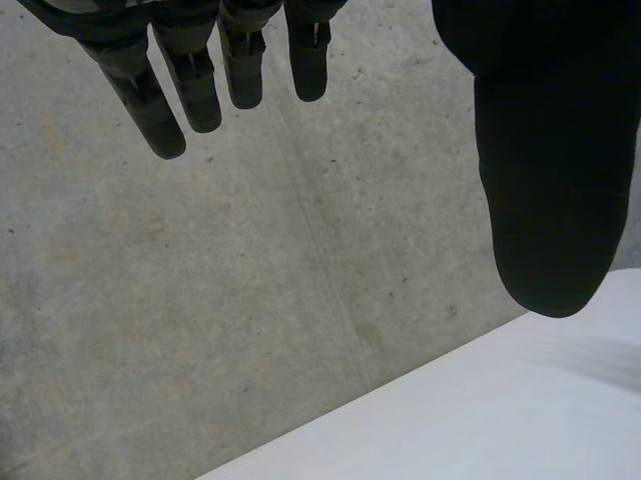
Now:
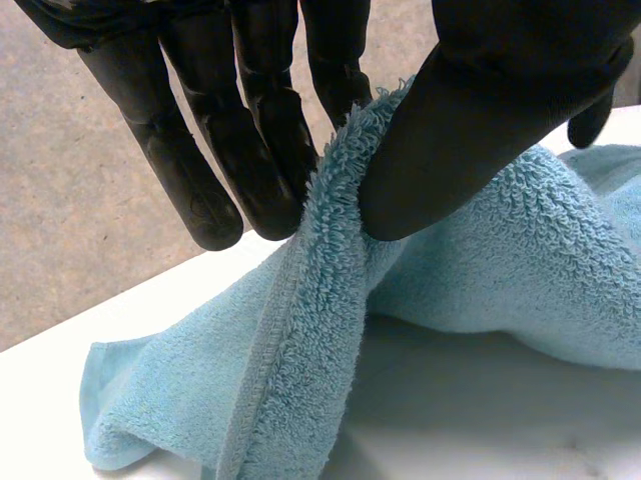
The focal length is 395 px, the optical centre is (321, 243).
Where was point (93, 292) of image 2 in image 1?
[227, 447]
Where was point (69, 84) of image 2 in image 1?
[233, 244]
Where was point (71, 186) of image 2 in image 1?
[222, 338]
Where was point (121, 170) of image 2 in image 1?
[268, 322]
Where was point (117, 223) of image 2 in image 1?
[258, 375]
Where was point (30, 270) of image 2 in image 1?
[175, 421]
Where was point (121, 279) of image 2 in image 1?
[255, 434]
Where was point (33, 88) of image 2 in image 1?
[204, 250]
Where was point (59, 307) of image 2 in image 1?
[195, 461]
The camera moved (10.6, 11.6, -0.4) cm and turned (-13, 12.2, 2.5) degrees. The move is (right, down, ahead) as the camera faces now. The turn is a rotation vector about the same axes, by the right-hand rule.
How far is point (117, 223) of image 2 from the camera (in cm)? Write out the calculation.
In image 1: (258, 375)
Lens distortion: small
With the camera's turn undone = (258, 375) rotated by (13, -12.2, -2.5) degrees = (177, 290)
Shift in y = 290 − 223 = 67 px
Pixels from centre = 290 − 243 = 47 px
Depth = (focal length × move down − pixels from centre × move ahead) / shift = (395 × 11.6 − 47 × (-0.4)) / 67 = (4582 − (-18.8)) / 67 = 4600.8 / 67 = 68.7 cm
